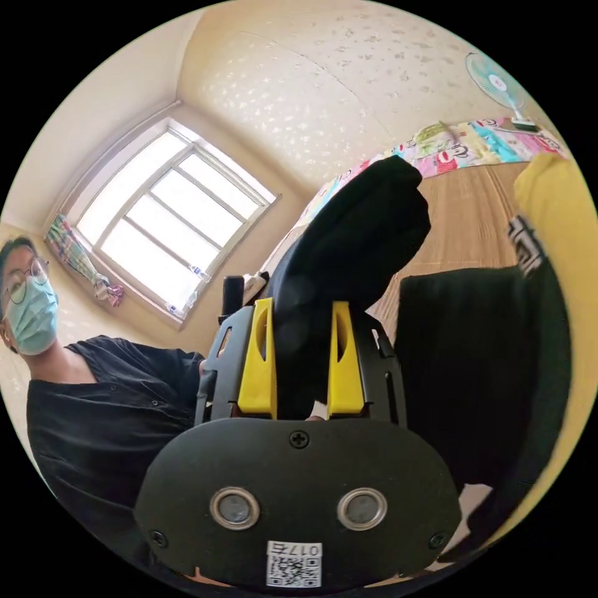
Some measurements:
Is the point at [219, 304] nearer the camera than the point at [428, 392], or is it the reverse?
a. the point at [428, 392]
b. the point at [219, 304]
a
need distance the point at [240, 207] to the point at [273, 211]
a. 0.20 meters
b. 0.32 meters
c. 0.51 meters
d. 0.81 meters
c
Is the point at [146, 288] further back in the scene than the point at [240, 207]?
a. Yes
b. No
b
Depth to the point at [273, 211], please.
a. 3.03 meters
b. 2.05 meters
b
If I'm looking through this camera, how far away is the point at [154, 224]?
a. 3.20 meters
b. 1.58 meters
b
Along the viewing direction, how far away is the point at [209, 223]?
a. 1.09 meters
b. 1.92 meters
b
